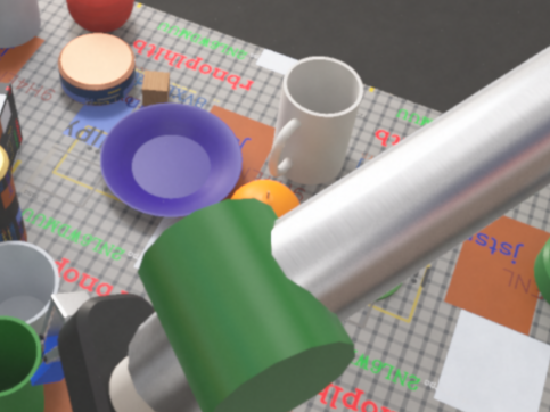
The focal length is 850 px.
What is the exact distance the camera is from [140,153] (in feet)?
2.90

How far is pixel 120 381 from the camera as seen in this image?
455 mm

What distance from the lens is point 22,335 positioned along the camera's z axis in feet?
2.18

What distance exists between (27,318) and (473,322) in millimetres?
416

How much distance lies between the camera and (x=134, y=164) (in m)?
0.88

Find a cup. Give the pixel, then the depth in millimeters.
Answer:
(2,368), 707 millimeters

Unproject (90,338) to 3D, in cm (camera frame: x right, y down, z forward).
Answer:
(-10.5, 7.5, 47.8)

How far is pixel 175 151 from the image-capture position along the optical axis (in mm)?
891

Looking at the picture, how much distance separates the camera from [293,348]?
1.156 feet

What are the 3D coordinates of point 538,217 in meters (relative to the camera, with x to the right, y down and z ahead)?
(0.271, 0.012, 0.897)

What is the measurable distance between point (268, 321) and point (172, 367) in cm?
6.8

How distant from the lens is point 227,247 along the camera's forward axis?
0.38 metres

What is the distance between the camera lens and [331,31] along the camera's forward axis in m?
2.35
